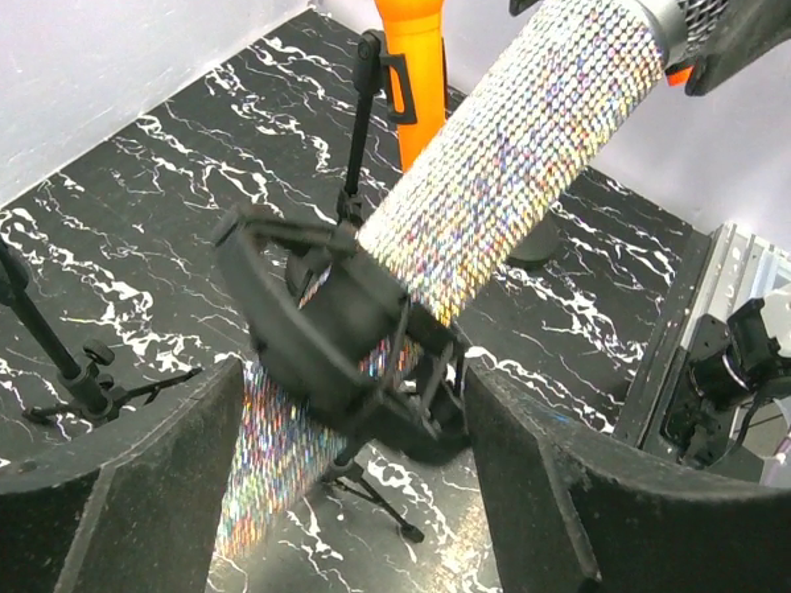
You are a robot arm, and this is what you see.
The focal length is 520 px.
Prompt: Suppose a toss meant for the orange microphone near [411, 13] hit the glittery microphone near [593, 50] instead. Did it go wide to the left or right of the target, as seen by the camera?
A. right
B. left
Response: A.

Prompt: Going straight to the orange microphone near [411, 13] from the glittery microphone near [593, 50], does the wrist move toward the image's right or left side?
A. right
B. left
Response: B.

